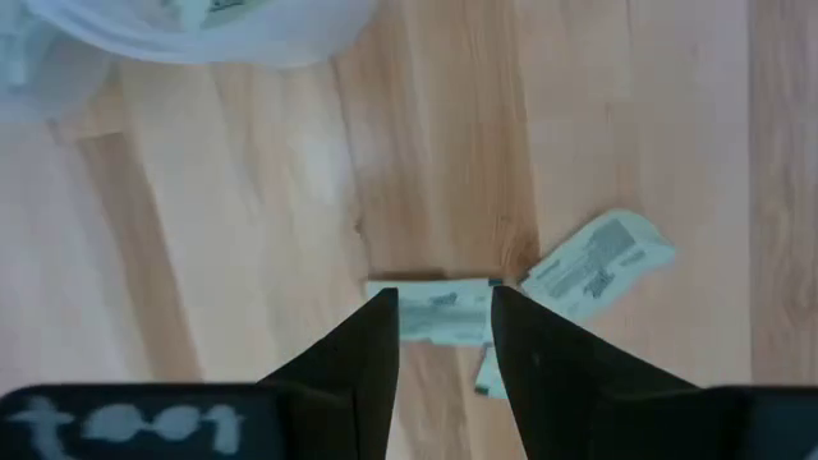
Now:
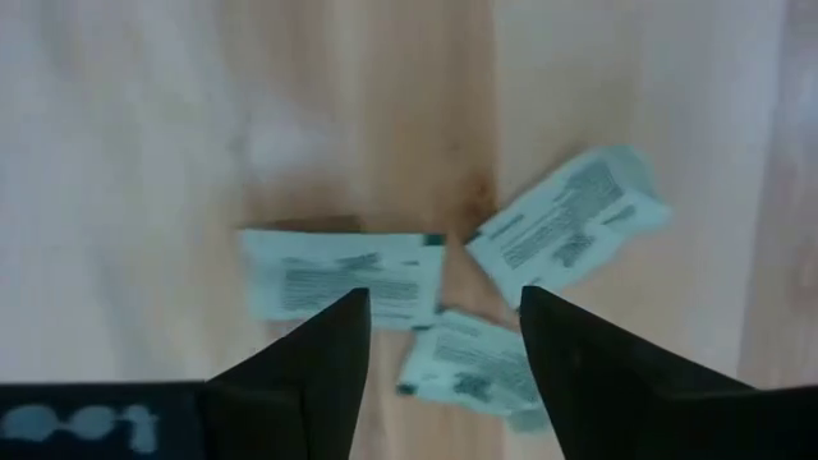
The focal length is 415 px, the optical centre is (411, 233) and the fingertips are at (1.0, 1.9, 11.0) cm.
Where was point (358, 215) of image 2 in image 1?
[443, 268]
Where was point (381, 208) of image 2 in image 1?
[459, 262]
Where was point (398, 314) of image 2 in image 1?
[472, 335]
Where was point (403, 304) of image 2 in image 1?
[475, 327]
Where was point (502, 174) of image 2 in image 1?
[543, 233]
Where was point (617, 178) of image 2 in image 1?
[629, 231]
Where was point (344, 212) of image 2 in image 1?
[433, 266]
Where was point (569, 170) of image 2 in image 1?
[592, 227]
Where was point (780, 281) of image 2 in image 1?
[775, 301]
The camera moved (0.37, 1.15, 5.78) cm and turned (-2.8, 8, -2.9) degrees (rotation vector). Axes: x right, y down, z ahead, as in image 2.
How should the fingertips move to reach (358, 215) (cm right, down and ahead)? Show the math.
Match in image 1: (443, 268)
Lens distortion: small
Without the rotation = (443, 268) rotated by (2.8, -8, 2.9) degrees = (384, 248)
Disparity in y = 248 − 215 = 33 px
Pixels from centre = 248 − 233 = 15 px
Depth = (focal length × move down − pixels from centre × move ahead) ÷ disparity = (415 × 1.15 − 15 × 5.78) ÷ 33 = (477.25 − 86.7) ÷ 33 = 390.55 ÷ 33 = 11.8 cm
Right of the camera = (x − centre x) × depth ÷ focal length = (358 − 411) × 11.8 ÷ 415 = -1.5 cm
Down from the camera = (y − centre y) × depth ÷ focal length = (215 − 233) × 11.8 ÷ 415 = -0.5 cm
From the fingertips = (right, down, depth) − fingertips = (-1.5, -0.5, 11.8) − (1.0, 1.9, 11.0) = (-2.5, -2.4, 0.8) cm
If I closed now, would that point be between the fingertips? no
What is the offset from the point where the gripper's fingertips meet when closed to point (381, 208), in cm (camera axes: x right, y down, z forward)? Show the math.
Match in image 1: (459, 262)
Lens distortion: small
Without the rotation = (459, 262) rotated by (2.8, -8, 2.9) degrees = (400, 242)
Disparity in y = 242 − 208 = 34 px
Pixels from centre = 242 − 233 = 9 px
Depth = (focal length × move down − pixels from centre × move ahead) ÷ disparity = (415 × 1.15 − 9 × 5.78) ÷ 34 = (477.25 − 52.02) ÷ 34 = 425.23 ÷ 34 = 12.5 cm
Right of the camera = (x − centre x) × depth ÷ focal length = (381 − 411) × 12.5 ÷ 415 = -0.9 cm
Down from the camera = (y − centre y) × depth ÷ focal length = (208 − 233) × 12.5 ÷ 415 = -0.8 cm
From the fingertips = (right, down, depth) − fingertips = (-0.9, -0.8, 12.5) − (1.0, 1.9, 11.0) = (-1.9, -2.7, 1.5) cm
If I closed now, would that point be between the fingertips? no
